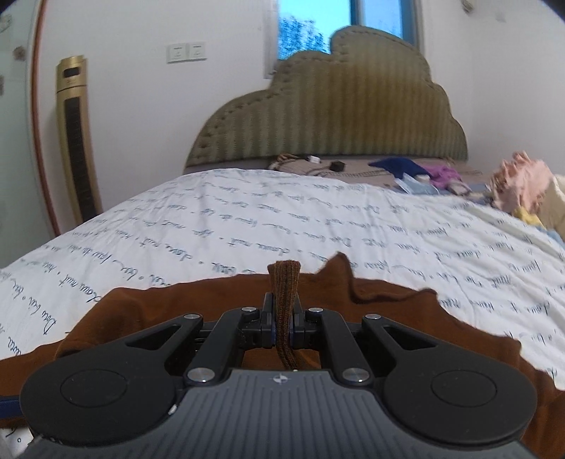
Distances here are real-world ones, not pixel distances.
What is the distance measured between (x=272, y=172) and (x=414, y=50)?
1.43 m

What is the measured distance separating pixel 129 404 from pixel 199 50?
1235 mm

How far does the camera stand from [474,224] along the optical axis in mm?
447

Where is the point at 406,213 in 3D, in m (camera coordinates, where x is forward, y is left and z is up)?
(0.479, -0.256, 0.044)

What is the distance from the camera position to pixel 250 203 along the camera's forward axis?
0.52 metres

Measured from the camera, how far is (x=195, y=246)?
0.38m

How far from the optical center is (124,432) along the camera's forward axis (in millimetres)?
32

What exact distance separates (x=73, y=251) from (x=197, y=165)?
0.84 meters

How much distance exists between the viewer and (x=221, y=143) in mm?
1077

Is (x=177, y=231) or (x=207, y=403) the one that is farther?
(x=177, y=231)

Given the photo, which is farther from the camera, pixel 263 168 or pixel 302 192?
pixel 263 168

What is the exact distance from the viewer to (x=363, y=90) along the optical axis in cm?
118.6

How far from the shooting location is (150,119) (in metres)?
0.95

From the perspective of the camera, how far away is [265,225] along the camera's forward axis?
17.74 inches

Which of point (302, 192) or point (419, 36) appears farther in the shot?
point (419, 36)

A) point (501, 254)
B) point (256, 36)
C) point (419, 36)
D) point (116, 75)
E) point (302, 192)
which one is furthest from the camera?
point (419, 36)

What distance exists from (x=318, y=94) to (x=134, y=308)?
3.991 ft

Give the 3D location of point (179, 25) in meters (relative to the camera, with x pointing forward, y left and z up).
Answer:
(0.801, 0.427, 0.908)

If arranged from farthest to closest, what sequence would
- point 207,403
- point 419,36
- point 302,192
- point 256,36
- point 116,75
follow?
1. point 419,36
2. point 256,36
3. point 116,75
4. point 302,192
5. point 207,403

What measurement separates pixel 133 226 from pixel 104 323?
0.27 metres

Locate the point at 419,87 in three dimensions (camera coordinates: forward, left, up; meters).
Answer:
(1.302, -0.897, 0.940)

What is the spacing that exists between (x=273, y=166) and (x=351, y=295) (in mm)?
950

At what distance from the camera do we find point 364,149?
1351 millimetres
